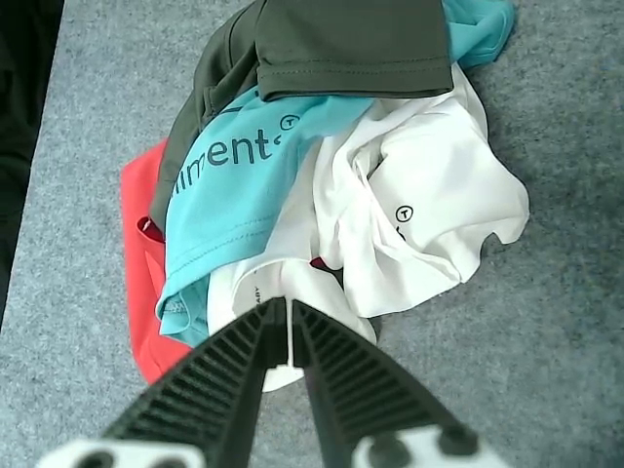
Query: Give the depth of the teal shirt seen at (235,186) relative to the camera. (Unit: cm)
Result: 22.5
Query: Give the depth of the red shirt seen at (141,264) relative to the camera. (Unit: cm)
Result: 31.7
Query: Give the depth of the surface at (374,315) relative to the camera. (Unit: cm)
Result: 27.9
Query: Give the depth of the white shirt seen at (429,205) relative to the camera. (Unit: cm)
Result: 25.7
Query: Give the depth of the surface at (544,190) relative to the camera. (Unit: cm)
Result: 27.2
Query: Give the depth of the surface at (176,145) relative to the camera. (Unit: cm)
Result: 28.8
